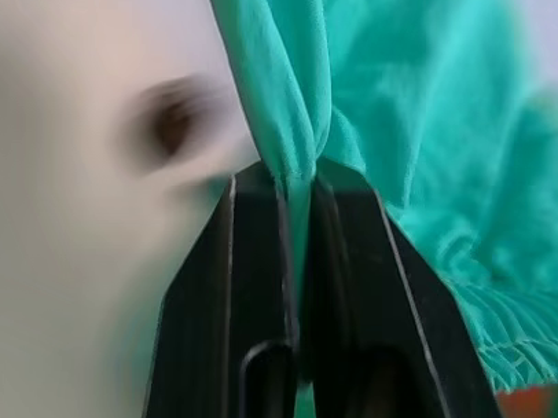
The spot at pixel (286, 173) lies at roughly 8.1 cm from the camera.
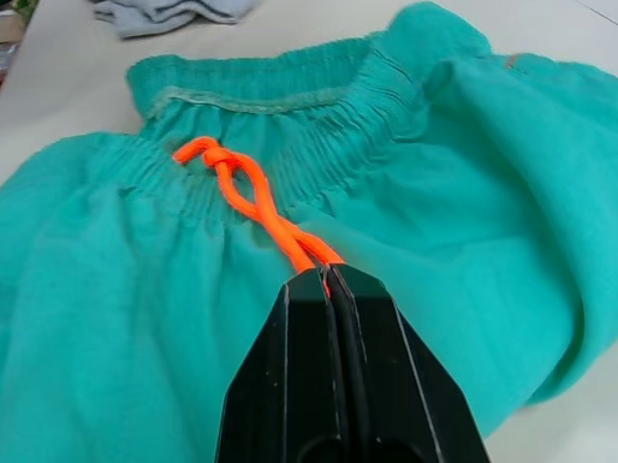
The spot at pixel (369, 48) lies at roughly 21.2 cm from the camera.
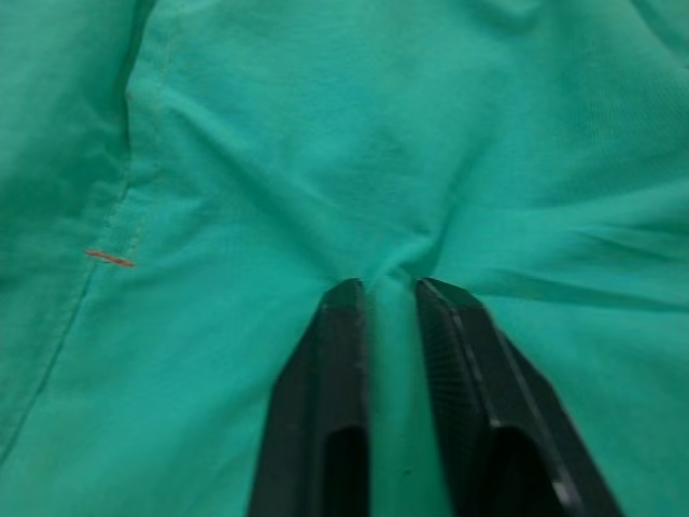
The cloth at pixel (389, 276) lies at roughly 9.9 cm from the camera.
